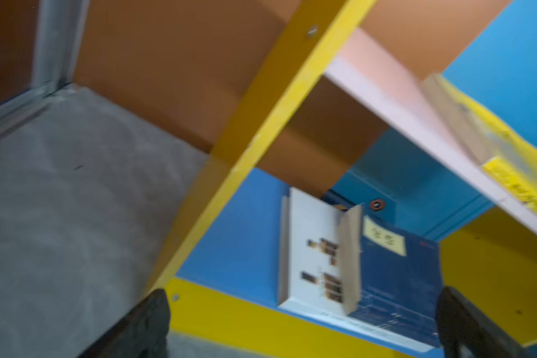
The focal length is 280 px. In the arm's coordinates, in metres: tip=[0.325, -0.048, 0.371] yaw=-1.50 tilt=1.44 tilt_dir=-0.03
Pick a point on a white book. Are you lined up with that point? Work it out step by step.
White book: at (304, 250)
Going straight down, the gripper lands: below the picture
Offset right in the picture ≈ 0.142 m
Offset up in the picture ≈ 0.184 m
Picture right, in the arm's axes = (cos(yaw), sin(yaw)) = (cos(-1.50), sin(-1.50)) = (0.071, -0.997)
Picture up, in the arm's axes = (-sin(yaw), cos(yaw)) = (0.997, 0.071)
Move = offset right × picture right + offset up × picture up = 0.142 × (0.071, -0.997) + 0.184 × (0.997, 0.071) = (0.194, -0.129) m
Target = tip + move = (0.325, -0.048) + (0.194, -0.129) = (0.519, -0.177) m
Length of the move = √(0.194² + (-0.129)²) = 0.233 m
Lined up (within 0.02 m)? 0.233 ≥ 0.02, so no
